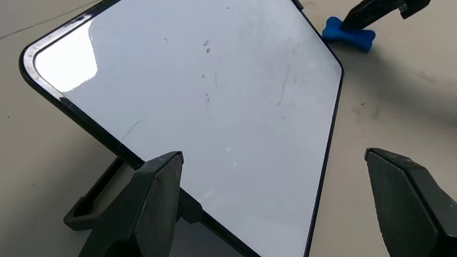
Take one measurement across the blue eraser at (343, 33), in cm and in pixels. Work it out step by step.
Physical size: about 6.9 cm
Edges: (324, 27), (372, 44)
Size in pixels = sqrt((372 - 324)^2 + (44 - 27)^2) = 51 px
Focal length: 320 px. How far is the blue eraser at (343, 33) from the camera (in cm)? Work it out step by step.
Depth = focal length * physical size / size in pixels = 320 * 6.9 / 51 = 43.3 cm
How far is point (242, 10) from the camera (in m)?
0.286
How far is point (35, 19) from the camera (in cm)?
41.4
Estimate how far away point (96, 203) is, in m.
0.243
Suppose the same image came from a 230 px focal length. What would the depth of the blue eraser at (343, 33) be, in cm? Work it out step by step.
Depth = focal length * physical size / size in pixels = 230 * 6.9 / 51 = 31.1 cm
